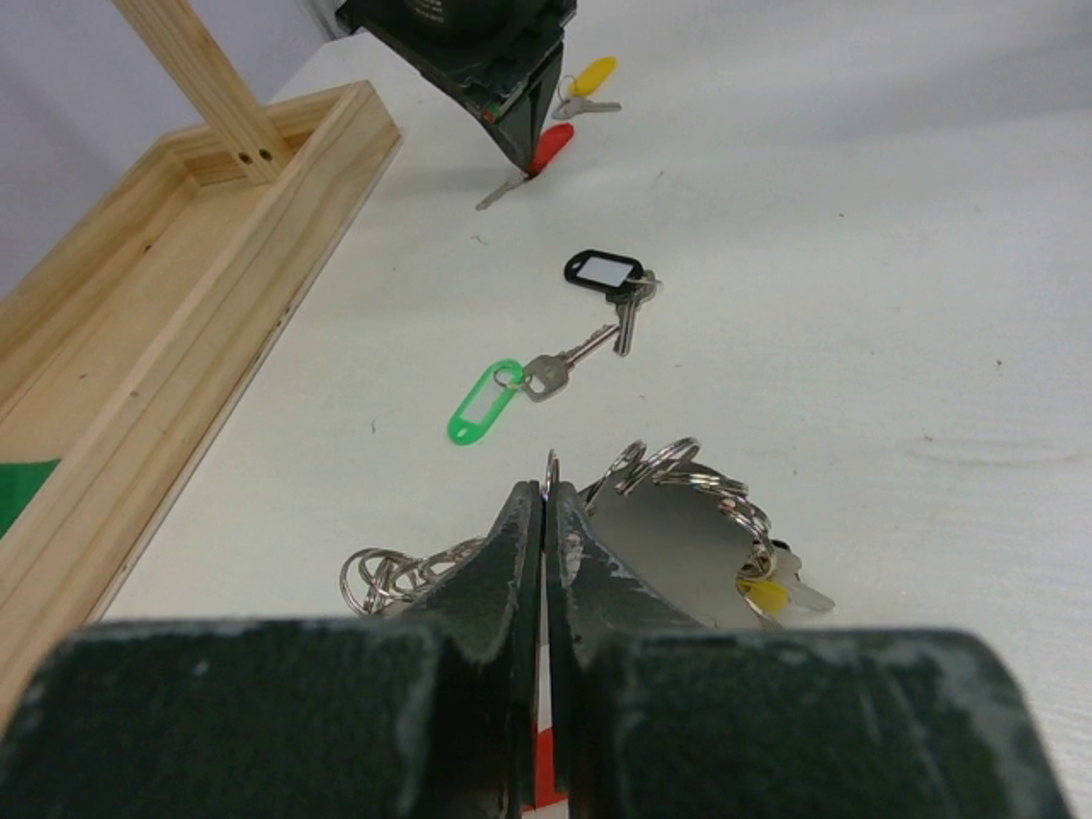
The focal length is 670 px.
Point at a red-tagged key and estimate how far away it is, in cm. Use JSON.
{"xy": [558, 140], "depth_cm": 42.8}
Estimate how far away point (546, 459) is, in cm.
27.7
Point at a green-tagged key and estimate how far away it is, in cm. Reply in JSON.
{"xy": [483, 405], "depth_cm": 30.9}
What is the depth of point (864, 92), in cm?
35.3
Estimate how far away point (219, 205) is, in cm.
56.2
